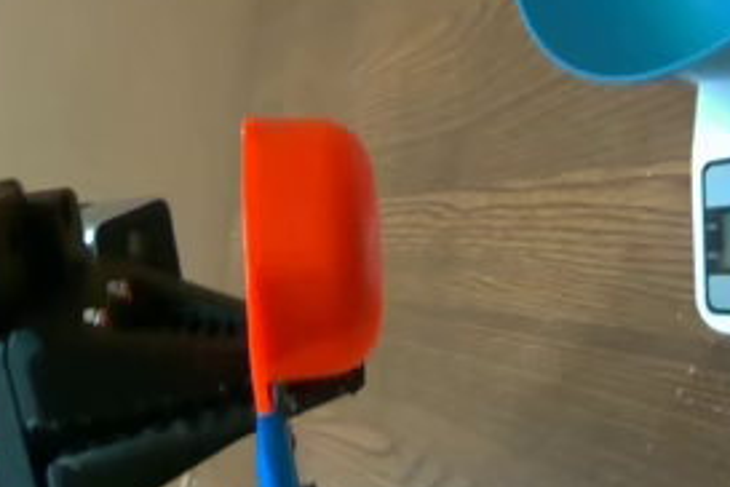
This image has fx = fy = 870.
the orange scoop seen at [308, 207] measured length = 5 cm
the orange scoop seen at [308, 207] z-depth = 18 cm
